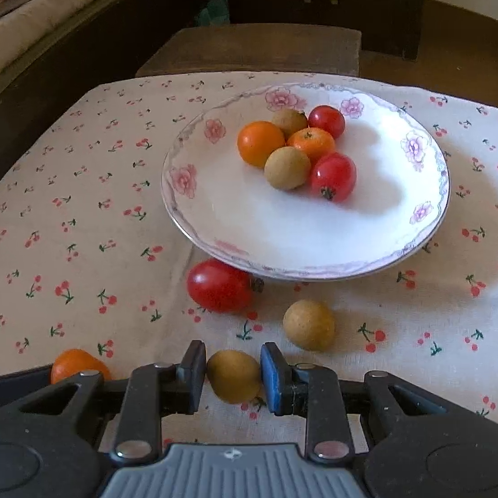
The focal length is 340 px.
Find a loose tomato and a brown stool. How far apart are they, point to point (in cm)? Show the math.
Loose tomato: at (219, 286), depth ≈ 17.1 cm
Brown stool: at (252, 48), depth ≈ 35.1 cm
Gap across the image ≈ 28.5 cm
Depth gap = 35.1 − 17.1 = 18.0 cm
Straight-line distance = √(gap across the image² + depth gap²) = √(28.5² + 18.0²) = 33.7 cm
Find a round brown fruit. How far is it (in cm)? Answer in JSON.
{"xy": [234, 376], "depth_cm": 12.5}
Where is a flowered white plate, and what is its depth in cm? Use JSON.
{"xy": [184, 225], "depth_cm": 18.1}
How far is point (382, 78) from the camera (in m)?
0.677
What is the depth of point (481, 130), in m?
0.225
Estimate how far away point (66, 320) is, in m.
0.201
